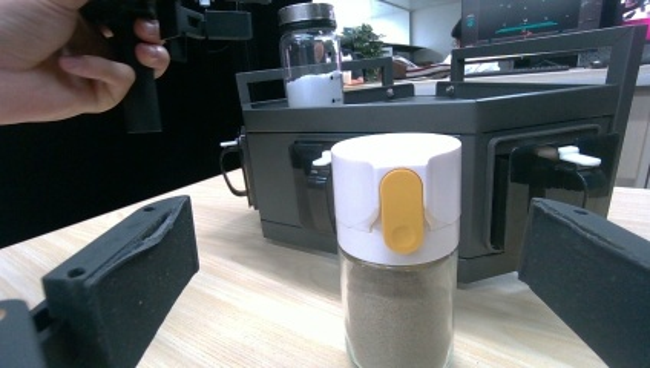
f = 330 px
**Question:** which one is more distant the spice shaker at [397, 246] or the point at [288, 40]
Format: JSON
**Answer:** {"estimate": "point at [288, 40]"}

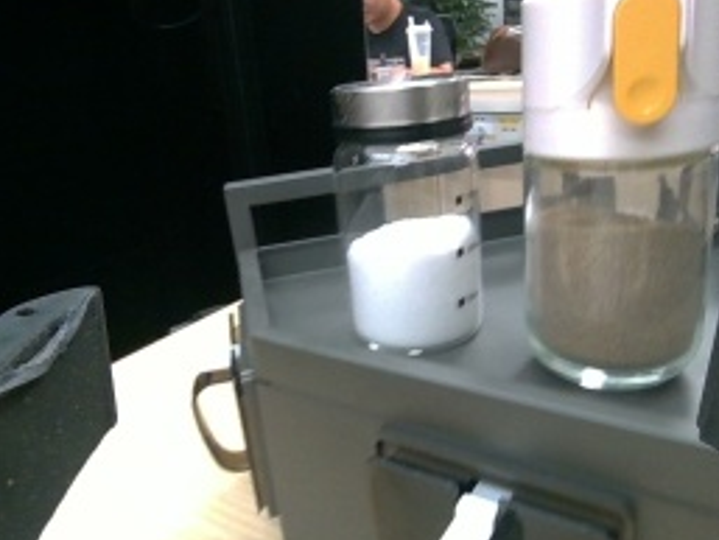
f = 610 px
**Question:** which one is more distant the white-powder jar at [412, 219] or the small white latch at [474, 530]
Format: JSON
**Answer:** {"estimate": "white-powder jar"}

